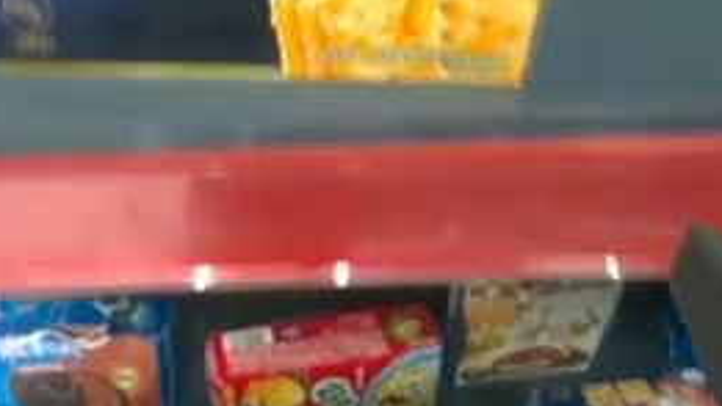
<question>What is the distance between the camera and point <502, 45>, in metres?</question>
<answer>0.259 metres</answer>
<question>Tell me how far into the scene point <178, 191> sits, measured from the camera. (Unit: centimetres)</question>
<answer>24.7 centimetres</answer>
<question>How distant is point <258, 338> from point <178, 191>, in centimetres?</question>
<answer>33.1 centimetres</answer>
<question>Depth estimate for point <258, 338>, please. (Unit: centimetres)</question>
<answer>56.6 centimetres</answer>
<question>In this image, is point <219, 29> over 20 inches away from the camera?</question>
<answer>no</answer>
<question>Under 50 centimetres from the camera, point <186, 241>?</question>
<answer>yes</answer>
